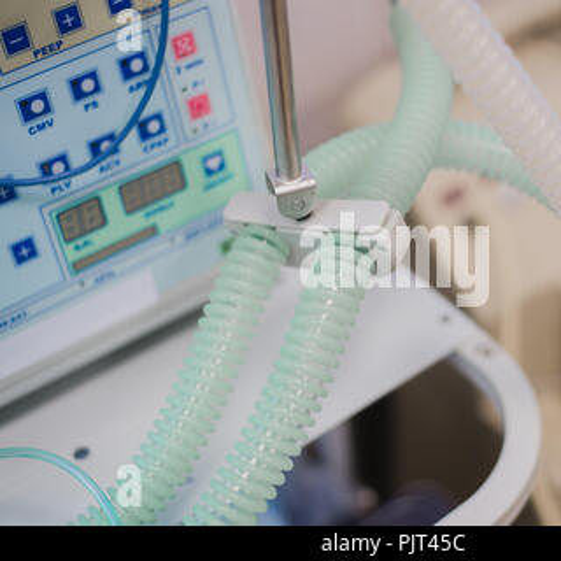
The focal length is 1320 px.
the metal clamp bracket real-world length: 0.095 meters
